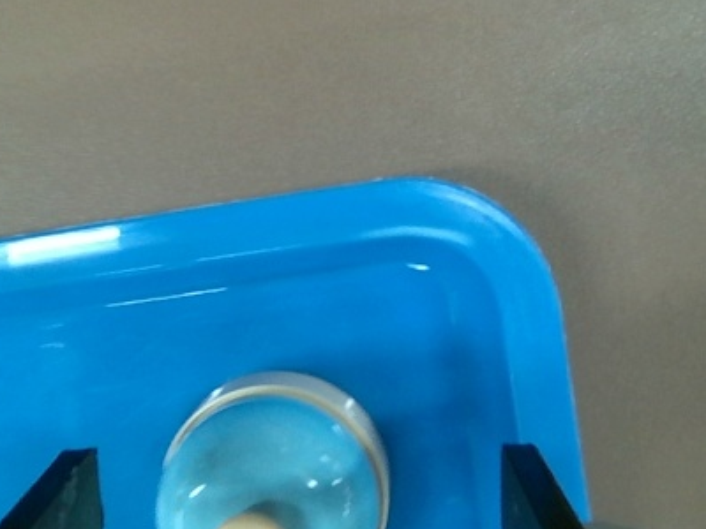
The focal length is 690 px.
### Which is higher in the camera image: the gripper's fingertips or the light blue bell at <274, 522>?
The gripper's fingertips are higher in the camera image.

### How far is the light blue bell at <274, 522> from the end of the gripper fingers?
Close to 1.5 cm.

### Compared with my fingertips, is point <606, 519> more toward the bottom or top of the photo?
Point <606, 519> is closer to the bottom edge than the fingertips.

